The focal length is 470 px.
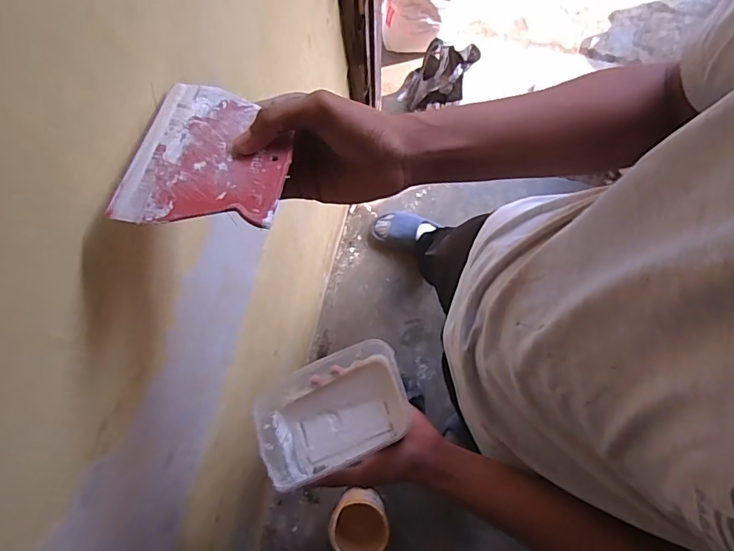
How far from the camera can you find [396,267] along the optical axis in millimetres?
1418

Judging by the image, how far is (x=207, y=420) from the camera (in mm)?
622

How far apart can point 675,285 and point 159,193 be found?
304mm

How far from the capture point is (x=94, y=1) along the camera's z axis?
264 millimetres

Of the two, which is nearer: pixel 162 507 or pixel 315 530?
pixel 162 507

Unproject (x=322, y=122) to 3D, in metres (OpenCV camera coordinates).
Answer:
(-0.029, -0.101, 0.308)

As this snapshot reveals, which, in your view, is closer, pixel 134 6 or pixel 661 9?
pixel 134 6

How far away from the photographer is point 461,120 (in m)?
0.355

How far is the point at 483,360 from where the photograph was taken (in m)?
0.443

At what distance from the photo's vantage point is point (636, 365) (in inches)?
11.19

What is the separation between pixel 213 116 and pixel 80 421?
244 millimetres

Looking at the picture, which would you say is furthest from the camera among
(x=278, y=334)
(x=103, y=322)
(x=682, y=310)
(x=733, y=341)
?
(x=278, y=334)

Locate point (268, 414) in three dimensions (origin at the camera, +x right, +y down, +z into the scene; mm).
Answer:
(-113, 159, 536)

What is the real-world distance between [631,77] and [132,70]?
0.370m

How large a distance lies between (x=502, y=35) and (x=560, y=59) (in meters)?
0.209

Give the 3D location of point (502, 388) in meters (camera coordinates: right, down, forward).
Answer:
(0.124, 0.103, 0.426)

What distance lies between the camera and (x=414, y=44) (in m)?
1.541

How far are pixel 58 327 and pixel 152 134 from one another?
140 mm

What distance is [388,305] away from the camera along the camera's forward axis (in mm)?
1399

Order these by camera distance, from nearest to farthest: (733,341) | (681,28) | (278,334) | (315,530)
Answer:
(733,341), (278,334), (315,530), (681,28)

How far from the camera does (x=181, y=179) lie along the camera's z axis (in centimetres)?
30.2

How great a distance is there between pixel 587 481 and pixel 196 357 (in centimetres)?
42.0

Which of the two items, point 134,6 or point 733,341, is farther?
point 134,6
